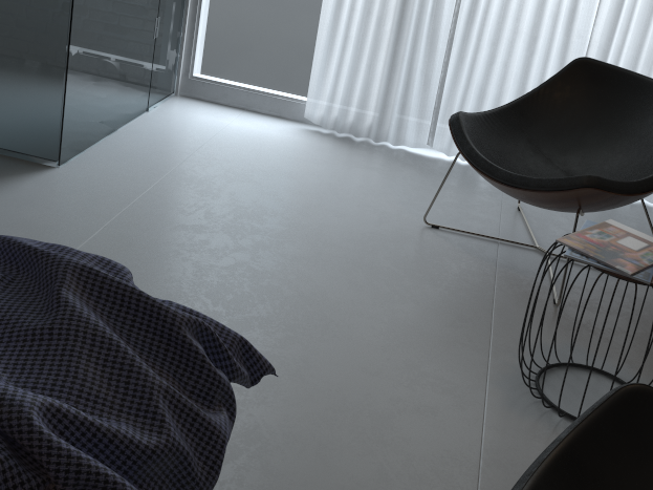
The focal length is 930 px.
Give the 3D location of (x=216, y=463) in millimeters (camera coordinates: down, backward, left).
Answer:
(315, -1413, 159)

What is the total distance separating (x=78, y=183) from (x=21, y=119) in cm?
34

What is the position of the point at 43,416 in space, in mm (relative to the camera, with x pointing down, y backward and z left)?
(206, -1187, 345)

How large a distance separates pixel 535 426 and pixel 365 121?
7.24ft

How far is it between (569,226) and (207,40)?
1967 millimetres

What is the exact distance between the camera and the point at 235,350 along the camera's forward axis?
5.34 feet

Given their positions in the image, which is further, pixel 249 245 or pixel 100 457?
pixel 249 245

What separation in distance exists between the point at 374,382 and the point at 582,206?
3.31 ft

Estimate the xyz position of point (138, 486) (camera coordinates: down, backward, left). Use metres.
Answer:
(0.32, -1.29, 0.25)

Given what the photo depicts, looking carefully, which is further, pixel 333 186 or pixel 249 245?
pixel 333 186

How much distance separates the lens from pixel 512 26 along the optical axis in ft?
13.3

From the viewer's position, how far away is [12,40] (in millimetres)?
3331

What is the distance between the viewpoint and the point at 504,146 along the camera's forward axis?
3.47 meters

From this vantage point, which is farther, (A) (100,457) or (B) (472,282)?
(B) (472,282)

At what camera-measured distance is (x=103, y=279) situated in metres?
1.45

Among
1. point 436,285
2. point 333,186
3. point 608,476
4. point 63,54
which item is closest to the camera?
point 608,476

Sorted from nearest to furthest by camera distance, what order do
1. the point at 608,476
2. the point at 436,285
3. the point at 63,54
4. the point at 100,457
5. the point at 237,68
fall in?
the point at 100,457, the point at 608,476, the point at 436,285, the point at 63,54, the point at 237,68

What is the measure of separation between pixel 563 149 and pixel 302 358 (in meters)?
1.53

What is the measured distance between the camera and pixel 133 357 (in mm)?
1366

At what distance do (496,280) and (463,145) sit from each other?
1.59 feet

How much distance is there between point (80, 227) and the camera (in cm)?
306

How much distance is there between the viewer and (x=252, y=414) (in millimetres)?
2293

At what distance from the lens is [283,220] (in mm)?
3368
